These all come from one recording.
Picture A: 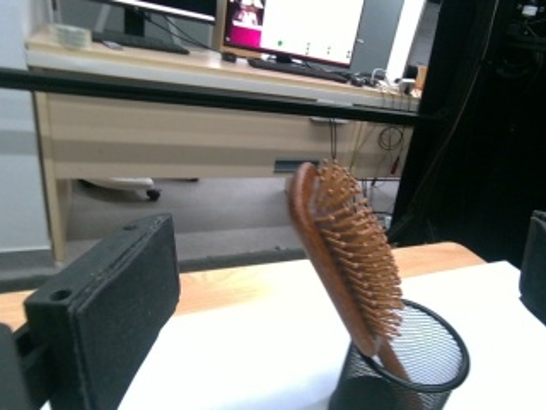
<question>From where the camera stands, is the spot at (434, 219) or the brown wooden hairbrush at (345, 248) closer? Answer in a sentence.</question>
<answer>Out of the spot at (434, 219) and the brown wooden hairbrush at (345, 248), closest to the camera is the brown wooden hairbrush at (345, 248).</answer>
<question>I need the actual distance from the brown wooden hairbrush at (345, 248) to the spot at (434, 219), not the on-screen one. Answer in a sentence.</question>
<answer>The distance of the brown wooden hairbrush at (345, 248) from the spot at (434, 219) is about 1.44 m.</answer>
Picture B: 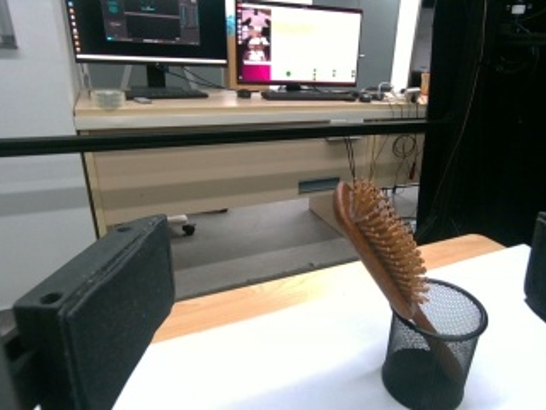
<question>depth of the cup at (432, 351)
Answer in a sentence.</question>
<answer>Along the camera's viewing axis, the cup at (432, 351) is 0.31 m out.</answer>
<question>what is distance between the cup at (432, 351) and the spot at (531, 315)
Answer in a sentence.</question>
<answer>Taking depth into account, the cup at (432, 351) and the spot at (531, 315) are 0.26 m apart.</answer>
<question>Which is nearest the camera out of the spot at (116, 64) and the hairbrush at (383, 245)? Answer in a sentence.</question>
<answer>Comparing how far the spot at (116, 64) and the hairbrush at (383, 245) are from the camera, the nearer is the hairbrush at (383, 245).</answer>
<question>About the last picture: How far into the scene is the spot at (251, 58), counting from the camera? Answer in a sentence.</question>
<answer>The image puts the spot at (251, 58) at a depth of 1.70 m.</answer>
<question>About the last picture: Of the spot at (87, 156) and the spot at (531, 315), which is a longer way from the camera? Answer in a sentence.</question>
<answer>Given the spot at (87, 156) and the spot at (531, 315), the farther one from the lens is the spot at (87, 156).</answer>
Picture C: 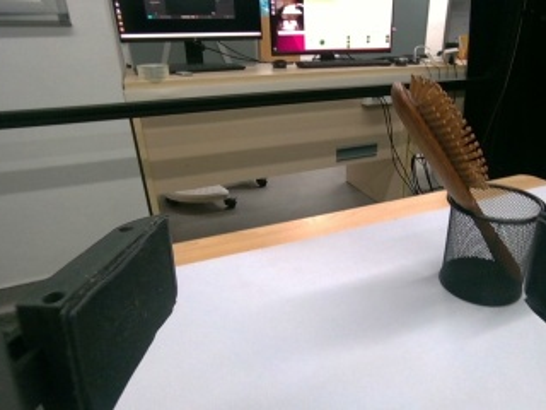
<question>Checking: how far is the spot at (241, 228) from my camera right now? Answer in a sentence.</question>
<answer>The spot at (241, 228) is at a depth of 1.88 m.</answer>
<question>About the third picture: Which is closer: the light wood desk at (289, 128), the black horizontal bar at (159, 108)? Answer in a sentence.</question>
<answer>Of the light wood desk at (289, 128) and the black horizontal bar at (159, 108), the lower depth value goes to the black horizontal bar.</answer>
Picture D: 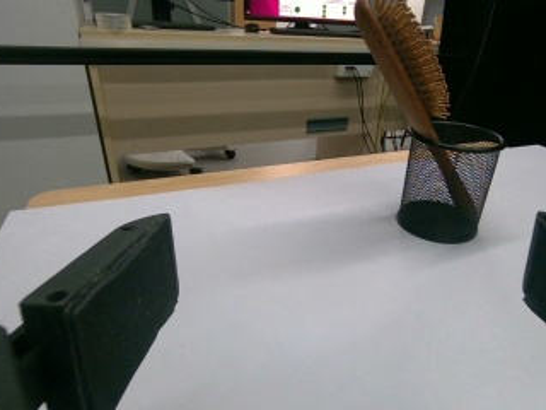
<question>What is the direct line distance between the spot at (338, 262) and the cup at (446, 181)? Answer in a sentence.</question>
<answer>The segment joining the spot at (338, 262) and the cup at (446, 181) has a length of 0.12 m.</answer>
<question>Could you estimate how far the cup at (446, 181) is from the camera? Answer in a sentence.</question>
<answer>Relative to the camera, the cup at (446, 181) sits at a depth of 0.32 m.</answer>
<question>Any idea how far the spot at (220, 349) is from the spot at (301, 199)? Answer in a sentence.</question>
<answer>The actual distance between the spot at (220, 349) and the spot at (301, 199) is close to 0.23 m.</answer>
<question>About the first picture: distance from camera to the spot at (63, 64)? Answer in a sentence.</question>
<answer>Seen from the camera, the spot at (63, 64) lies at a depth of 1.11 m.</answer>
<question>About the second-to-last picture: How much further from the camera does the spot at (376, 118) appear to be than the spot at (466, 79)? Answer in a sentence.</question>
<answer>The spot at (376, 118) sits deeper in the scene than the spot at (466, 79), by 0.31 m.</answer>
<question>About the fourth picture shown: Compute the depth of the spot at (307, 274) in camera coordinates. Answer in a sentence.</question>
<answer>Measured from the camera, the spot at (307, 274) is 0.30 m away.</answer>
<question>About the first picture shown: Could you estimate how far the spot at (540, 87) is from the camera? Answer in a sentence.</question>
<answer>The camera sees the spot at (540, 87) at a depth of 1.22 m.</answer>
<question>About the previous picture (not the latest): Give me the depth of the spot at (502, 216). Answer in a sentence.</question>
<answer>The spot at (502, 216) appears at a camera distance of 0.36 m.</answer>
